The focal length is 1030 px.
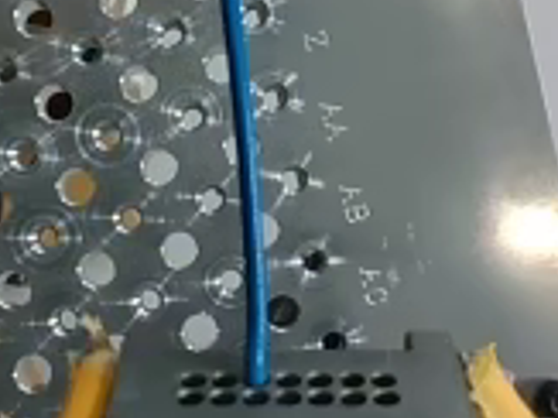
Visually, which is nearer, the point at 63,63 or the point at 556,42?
the point at 63,63

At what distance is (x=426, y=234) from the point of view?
0.800 ft

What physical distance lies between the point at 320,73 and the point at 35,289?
83 mm

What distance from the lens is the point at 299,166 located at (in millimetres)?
243

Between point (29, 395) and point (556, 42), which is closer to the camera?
point (29, 395)

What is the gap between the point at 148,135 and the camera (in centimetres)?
24.1

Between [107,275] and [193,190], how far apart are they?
1.11 inches

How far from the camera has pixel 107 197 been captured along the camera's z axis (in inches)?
9.45

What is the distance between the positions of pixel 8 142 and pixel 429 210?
10.0 cm

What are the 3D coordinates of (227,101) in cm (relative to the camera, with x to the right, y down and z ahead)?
(-1.2, -2.5, 24.2)

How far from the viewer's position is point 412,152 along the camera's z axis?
9.61 inches

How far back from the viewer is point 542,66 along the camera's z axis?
260mm

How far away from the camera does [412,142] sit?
9.61 inches

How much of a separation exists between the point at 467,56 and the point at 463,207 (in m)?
0.036

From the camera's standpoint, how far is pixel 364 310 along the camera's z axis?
0.796ft

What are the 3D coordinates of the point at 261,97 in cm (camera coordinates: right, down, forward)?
(-0.4, -2.6, 24.3)
